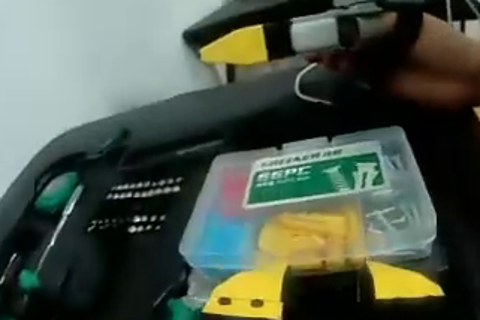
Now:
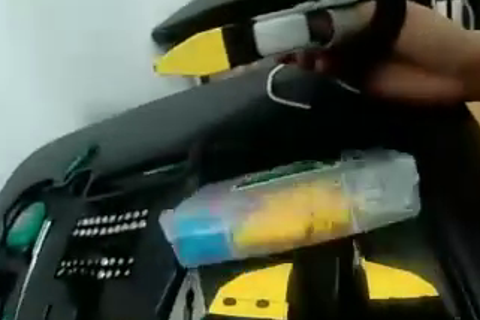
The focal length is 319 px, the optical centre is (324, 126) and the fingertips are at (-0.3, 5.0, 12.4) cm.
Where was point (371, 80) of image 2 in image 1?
[389, 81]
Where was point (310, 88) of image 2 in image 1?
[333, 88]
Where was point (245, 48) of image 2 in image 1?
[282, 44]
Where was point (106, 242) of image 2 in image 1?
[139, 204]
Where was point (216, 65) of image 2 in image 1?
[255, 56]
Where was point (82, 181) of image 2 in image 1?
[117, 154]
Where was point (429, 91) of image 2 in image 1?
[441, 95]
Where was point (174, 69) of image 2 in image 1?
[217, 57]
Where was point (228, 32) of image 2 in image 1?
[267, 28]
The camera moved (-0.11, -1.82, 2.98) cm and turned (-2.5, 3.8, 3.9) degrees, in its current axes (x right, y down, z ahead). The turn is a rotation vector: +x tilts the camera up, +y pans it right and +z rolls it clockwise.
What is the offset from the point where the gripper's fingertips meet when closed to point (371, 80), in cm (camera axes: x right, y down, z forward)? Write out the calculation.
Same point in image 1: (389, 81)
Lens distortion: small
Corrected for the turn = (389, 81) rotated by (2.5, -3.8, -3.9) degrees = (364, 64)
Shift in y = 64 - 80 = -16 px
Pixels from centre = 64 - 126 = -62 px
Depth = (focal length * move down - pixels from centre * move ahead) / shift = (319 * (-1.82) - (-62) * 2.98) / (-16) = (-580.58 - (-184.76)) / (-16) = -395.82 / (-16) = 24.7 cm
Right of the camera = (x - centre x) * depth / focal length = (371 - 324) * 24.7 / 319 = 3.6 cm
Down from the camera = (y - centre y) * depth / focal length = (80 - 126) * 24.7 / 319 = -3.6 cm
From the fingertips = (right, down, depth) - fingertips = (3.6, -3.6, 24.7) - (-0.3, 5.0, 12.4) = (3.9, -8.6, 12.3) cm
Between the fingers? no
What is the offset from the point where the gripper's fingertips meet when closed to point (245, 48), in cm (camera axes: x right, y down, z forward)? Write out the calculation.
Same point in image 1: (282, 44)
Lens distortion: small
Corrected for the turn = (282, 44) rotated by (2.5, -3.8, -3.9) degrees = (253, 32)
Shift in y = 32 - 48 = -16 px
Pixels from centre = 32 - 126 = -94 px
Depth = (focal length * move down - pixels from centre * move ahead) / shift = (319 * (-1.82) - (-94) * 2.98) / (-16) = (-580.58 - (-280.12)) / (-16) = -300.46 / (-16) = 18.8 cm
Right of the camera ≈ -4.8 cm
Down from the camera ≈ -4.8 cm
From the fingertips = (right, down, depth) - fingertips = (-4.8, -4.8, 18.8) - (-0.3, 5.0, 12.4) = (-4.5, -9.8, 6.4) cm
Between the fingers? no
